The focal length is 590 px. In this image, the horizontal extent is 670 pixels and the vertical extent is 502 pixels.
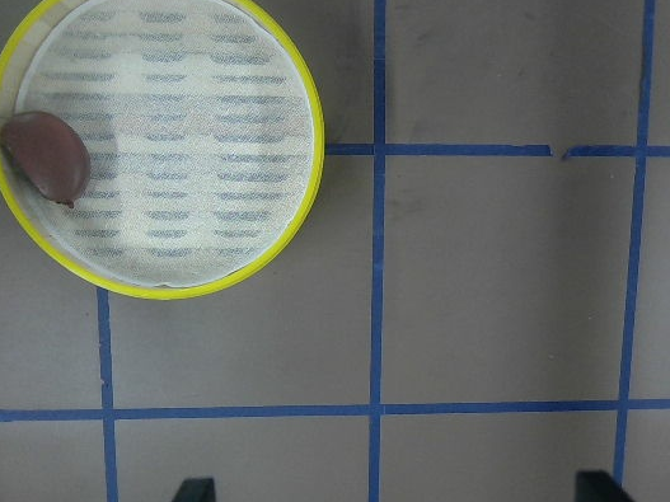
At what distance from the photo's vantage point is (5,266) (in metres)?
0.52

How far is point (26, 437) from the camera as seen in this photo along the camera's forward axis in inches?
21.21

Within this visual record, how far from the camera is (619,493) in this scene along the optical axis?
0.416 ft

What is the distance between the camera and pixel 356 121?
51.2cm

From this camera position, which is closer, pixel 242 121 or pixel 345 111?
pixel 242 121

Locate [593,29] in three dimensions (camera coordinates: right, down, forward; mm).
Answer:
(224, -193, 508)

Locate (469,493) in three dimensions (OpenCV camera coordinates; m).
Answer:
(0.130, 0.234, 0.556)

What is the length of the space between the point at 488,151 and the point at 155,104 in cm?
28.0

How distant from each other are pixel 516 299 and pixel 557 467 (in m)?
0.17

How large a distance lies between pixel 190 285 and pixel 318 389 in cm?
17.6

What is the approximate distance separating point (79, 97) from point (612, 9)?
441 millimetres

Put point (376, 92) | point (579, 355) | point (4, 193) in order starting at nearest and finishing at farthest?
point (4, 193), point (376, 92), point (579, 355)

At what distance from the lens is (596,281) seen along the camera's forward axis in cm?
53.5

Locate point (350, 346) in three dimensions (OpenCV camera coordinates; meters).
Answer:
(0.014, 0.087, 0.536)

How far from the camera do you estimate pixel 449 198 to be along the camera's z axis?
0.52m

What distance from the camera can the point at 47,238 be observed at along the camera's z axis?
0.42m

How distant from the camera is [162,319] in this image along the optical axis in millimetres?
529

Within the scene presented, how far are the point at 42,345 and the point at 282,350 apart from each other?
21.3 cm

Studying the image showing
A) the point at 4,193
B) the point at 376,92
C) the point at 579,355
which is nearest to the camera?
the point at 4,193

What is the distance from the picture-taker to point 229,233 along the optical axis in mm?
437

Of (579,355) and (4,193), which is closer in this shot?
(4,193)

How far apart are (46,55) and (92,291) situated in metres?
0.20
